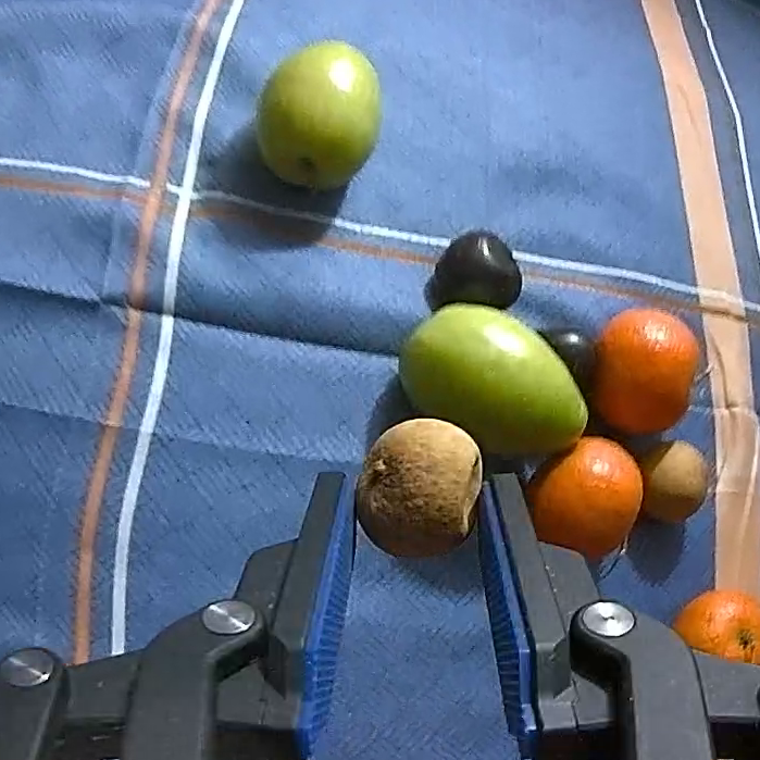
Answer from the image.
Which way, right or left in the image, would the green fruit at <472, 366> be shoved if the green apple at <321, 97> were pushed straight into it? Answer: right
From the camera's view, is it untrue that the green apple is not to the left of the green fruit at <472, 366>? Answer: yes
